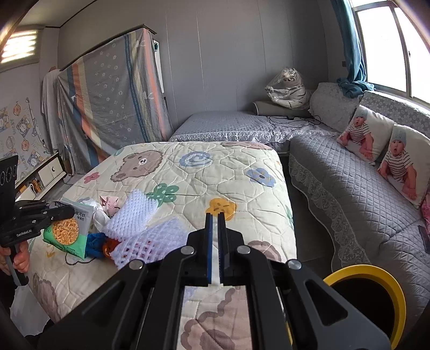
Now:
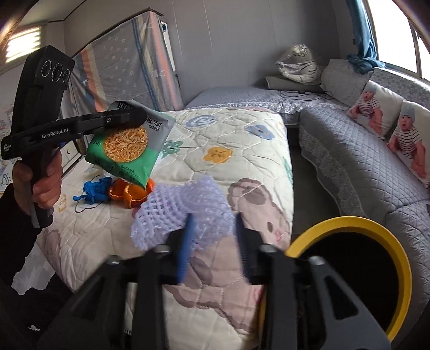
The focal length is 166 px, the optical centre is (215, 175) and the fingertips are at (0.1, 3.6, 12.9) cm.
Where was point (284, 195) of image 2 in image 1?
[290, 251]
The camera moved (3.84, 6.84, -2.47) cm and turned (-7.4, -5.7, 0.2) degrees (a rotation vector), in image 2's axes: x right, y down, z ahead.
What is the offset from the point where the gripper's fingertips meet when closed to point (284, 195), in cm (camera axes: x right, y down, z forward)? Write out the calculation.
Same point in image 1: (290, 251)
Lens distortion: too large to triangulate
Depth by eye ≈ 29.0 cm
Right of the camera ≈ 13.0 cm
Down from the camera ≈ 3.9 cm
From the fingertips = (right, down, depth) - fingertips = (13.0, 3.9, 29.0) - (0.1, 3.6, 12.9) = (12.9, 0.3, 16.1) cm
Between the fingers? no
